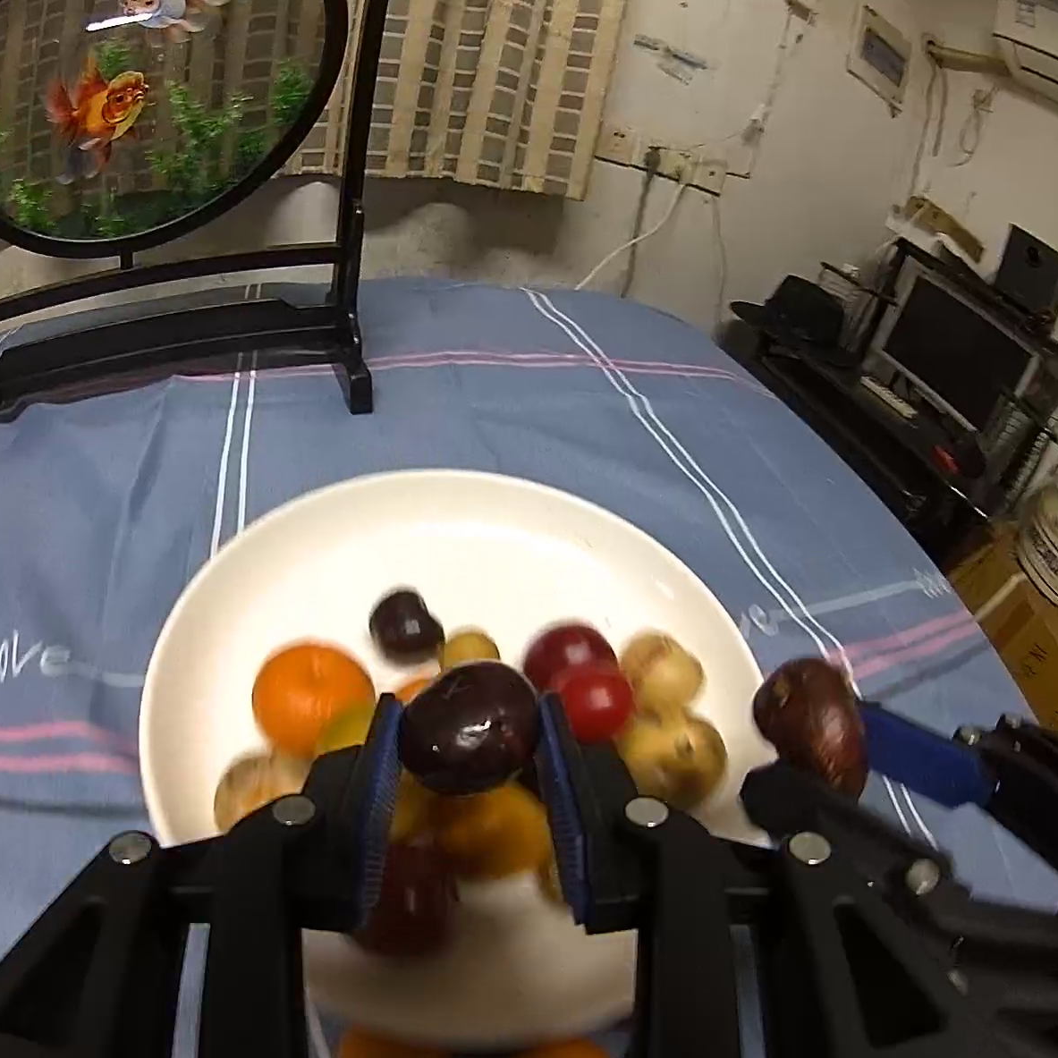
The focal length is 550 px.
Which side is the orange fruit at (305, 684) on compared to the dark plum-like fruit at (469, 732) in the image, right or left?
left

Compared with the plate at (503, 554), is the orange fruit at (305, 684) further right or left in the photo?
left

Which vertical direction in the frame gets the plate at (503, 554) over to the dark plum-like fruit at (469, 732)?
down

Does the dark plum-like fruit at (469, 732) measure wider than 7.1 cm? Return a boolean.
False

